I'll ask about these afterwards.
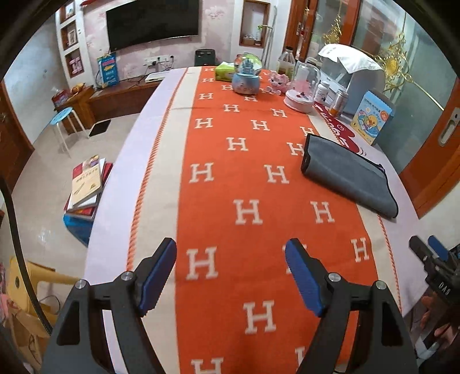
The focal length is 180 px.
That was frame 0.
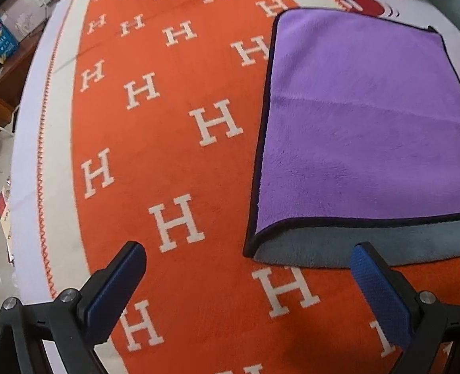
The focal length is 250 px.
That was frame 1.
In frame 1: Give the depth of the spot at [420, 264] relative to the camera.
about 17.4 centimeters
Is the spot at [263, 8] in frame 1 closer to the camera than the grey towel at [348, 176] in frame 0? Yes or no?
yes
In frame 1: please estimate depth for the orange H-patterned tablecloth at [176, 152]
about 24.4 centimeters
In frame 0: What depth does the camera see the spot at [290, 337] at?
about 18.4 centimeters
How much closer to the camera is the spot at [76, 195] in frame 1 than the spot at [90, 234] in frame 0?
30.0 centimeters
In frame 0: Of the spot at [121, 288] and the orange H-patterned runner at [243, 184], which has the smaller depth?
the spot at [121, 288]
